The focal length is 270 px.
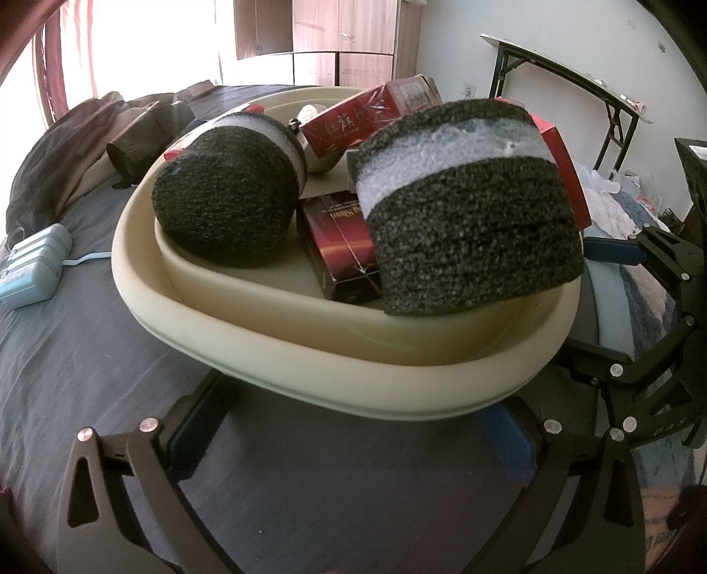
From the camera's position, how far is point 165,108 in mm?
157

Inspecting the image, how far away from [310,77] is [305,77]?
38 millimetres

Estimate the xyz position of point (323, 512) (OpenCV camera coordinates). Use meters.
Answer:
(-0.010, 0.088, 0.080)

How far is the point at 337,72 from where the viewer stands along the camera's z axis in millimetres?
1287

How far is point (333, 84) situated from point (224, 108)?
1554mm

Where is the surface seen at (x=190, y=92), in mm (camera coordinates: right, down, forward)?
(-242, -298, 276)

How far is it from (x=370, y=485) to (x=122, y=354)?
0.482ft

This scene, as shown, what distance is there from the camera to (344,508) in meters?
0.08

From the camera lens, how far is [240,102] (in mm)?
247

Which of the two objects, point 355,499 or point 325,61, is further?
point 325,61

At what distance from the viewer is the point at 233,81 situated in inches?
55.51

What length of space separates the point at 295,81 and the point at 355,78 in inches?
17.39

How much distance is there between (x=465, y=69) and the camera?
48.99 inches

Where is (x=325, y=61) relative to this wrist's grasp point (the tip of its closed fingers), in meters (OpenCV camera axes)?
(-0.151, -1.450, 1.109)

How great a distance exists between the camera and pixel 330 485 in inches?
3.43

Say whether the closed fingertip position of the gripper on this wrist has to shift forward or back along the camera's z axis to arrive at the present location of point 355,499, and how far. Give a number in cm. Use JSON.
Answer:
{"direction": "back", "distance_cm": 4.7}

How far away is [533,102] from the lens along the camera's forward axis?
1159mm

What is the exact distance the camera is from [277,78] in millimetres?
1443

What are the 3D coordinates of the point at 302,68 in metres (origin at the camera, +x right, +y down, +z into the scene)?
(-0.311, -1.455, 1.326)

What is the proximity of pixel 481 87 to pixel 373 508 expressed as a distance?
6.826 ft
